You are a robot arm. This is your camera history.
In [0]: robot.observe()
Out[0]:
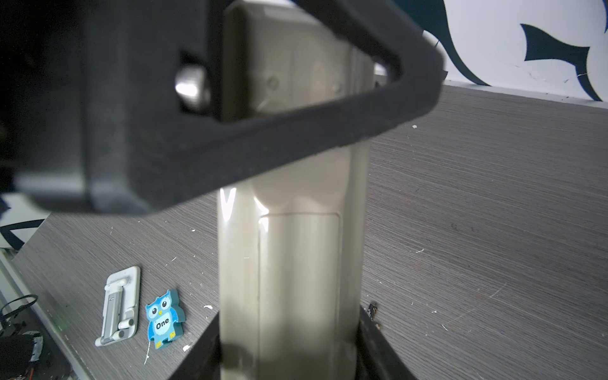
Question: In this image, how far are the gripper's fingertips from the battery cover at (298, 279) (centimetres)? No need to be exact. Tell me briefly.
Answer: I'd put it at 4 centimetres.

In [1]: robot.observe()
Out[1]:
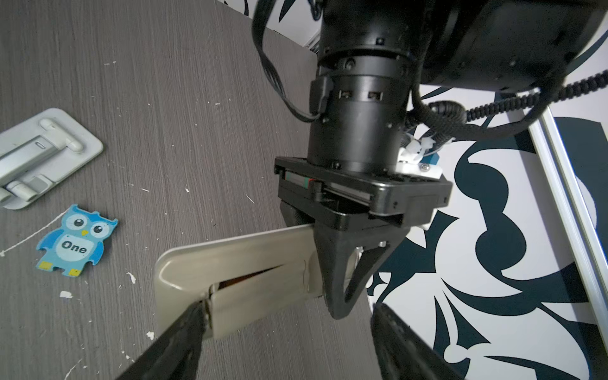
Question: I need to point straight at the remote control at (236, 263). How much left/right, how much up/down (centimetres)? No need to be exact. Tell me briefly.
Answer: Shift it 3 centimetres left and 1 centimetre up.

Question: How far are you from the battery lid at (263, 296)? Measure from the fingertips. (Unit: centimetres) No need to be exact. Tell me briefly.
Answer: That's about 3 centimetres.

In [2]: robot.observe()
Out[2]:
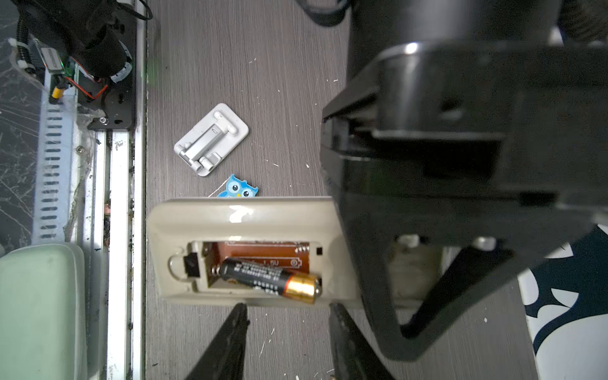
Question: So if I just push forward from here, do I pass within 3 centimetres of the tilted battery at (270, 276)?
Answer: yes

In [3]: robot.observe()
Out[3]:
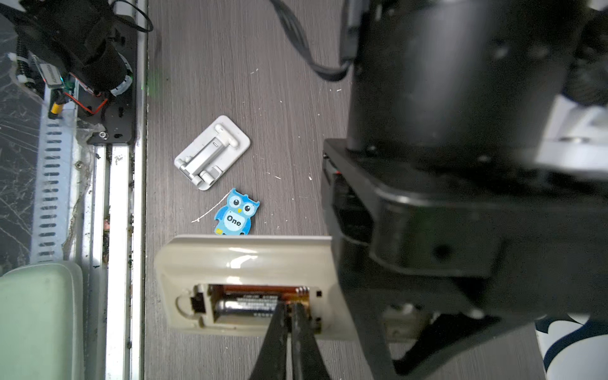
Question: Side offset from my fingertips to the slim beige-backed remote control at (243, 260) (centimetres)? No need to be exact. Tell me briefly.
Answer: 2 centimetres left, roughly.

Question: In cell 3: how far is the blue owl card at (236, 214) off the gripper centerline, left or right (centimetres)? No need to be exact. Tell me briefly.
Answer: 8 centimetres left or so.

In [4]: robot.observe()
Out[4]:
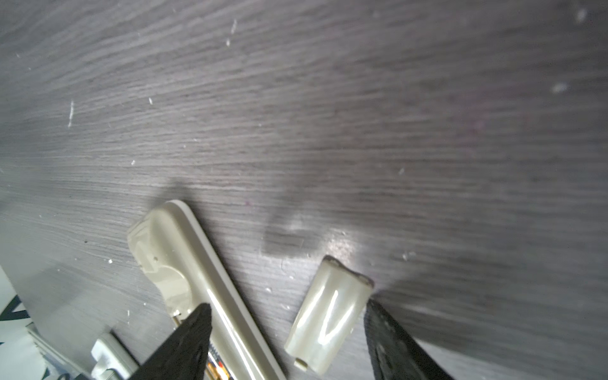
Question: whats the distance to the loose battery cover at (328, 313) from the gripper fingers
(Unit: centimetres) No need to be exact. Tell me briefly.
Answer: Approximately 2 centimetres.

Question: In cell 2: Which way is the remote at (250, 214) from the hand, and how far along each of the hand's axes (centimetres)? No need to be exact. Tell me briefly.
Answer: 1 centimetre left, 4 centimetres up and 1 centimetre forward from the fingertips.

